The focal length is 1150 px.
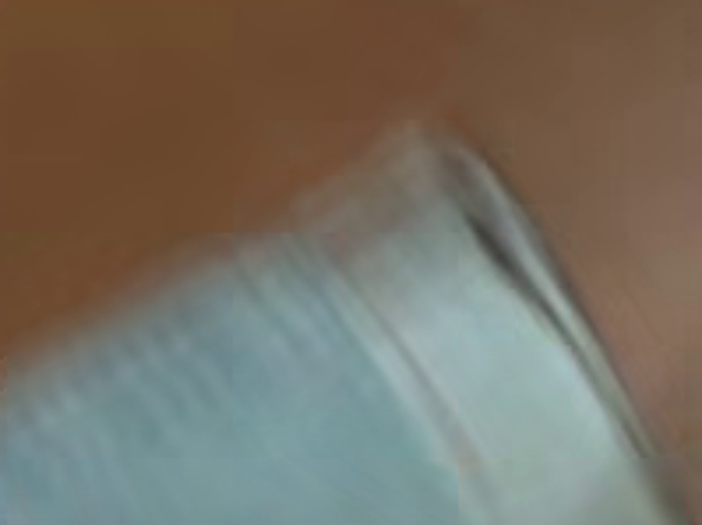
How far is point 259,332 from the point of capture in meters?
0.250

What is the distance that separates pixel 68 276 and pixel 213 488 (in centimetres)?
6.7

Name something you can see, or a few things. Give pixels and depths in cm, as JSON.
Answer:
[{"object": "pale cuffed hem", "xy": [283, 509], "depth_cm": 24.1}]

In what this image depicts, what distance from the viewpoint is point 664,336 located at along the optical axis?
202 mm

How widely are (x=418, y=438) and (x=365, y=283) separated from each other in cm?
3.4

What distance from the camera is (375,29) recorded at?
24.4 centimetres

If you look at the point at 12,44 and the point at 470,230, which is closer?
the point at 470,230

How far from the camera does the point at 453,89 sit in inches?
9.13

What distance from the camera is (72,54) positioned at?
0.956 ft

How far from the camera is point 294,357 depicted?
0.244 m

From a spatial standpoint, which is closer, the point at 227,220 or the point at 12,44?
the point at 227,220

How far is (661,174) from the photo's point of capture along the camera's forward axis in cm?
20.6

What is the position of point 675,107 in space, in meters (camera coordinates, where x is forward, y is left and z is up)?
(0.206, -0.060, 0.029)

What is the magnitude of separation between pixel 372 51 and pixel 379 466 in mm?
87

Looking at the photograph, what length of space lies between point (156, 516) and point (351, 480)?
50 mm

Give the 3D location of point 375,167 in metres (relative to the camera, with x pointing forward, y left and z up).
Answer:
(0.239, -0.006, 0.020)

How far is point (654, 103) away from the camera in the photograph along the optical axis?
208mm
